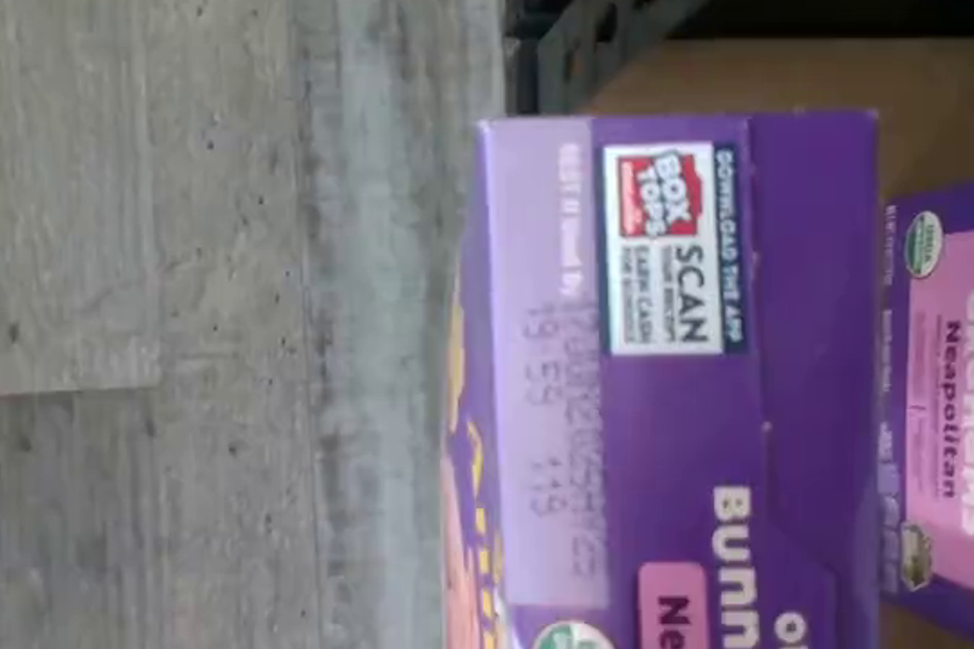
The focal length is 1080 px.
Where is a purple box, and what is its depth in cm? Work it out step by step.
Pixel: (928, 312)
Opposite edges: (926, 193), (926, 615)
Size in the image = 615 - 193 = 422 px
Physical size ≈ 13.3 cm
Depth = focal length · physical size / size in the image = 1080 · 13.3 / 422 = 34.0 cm
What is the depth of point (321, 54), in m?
0.43
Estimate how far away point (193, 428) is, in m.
0.42
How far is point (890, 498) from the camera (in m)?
0.36
